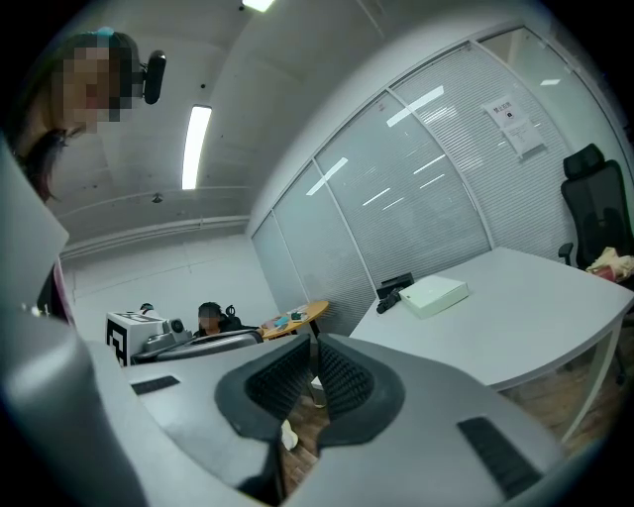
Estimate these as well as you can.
What's the 3D distance point (305, 236) to point (394, 134)? Reply in plain English.
Answer:
Taking depth into account, point (305, 236) and point (394, 134) are 1.40 meters apart.
Please tell me the depth of point (369, 289) as seen from the camera. Reply in plain English.
Answer:
In camera coordinates, point (369, 289) has a depth of 1.42 meters.
Checking: how far is point (394, 134) from my camera right now? Reply in plain English.
Answer:
Measured from the camera, point (394, 134) is 0.94 meters away.
please estimate depth for point (193, 263)
Reply in plain English.
Answer:
Looking through the camera, point (193, 263) is about 2.12 meters away.
Am I right that point (305, 236) is closer to the camera than point (413, 257), or not? (yes/no)
Answer:
No
What is the distance between the camera and point (361, 259)? Reply in plain English.
Answer:
Looking through the camera, point (361, 259) is about 1.42 meters away.
From this vantage point, how far off is point (299, 144)? Reply in plain English.
Answer:
Point (299, 144) lies at roughly 1.57 meters from the camera.
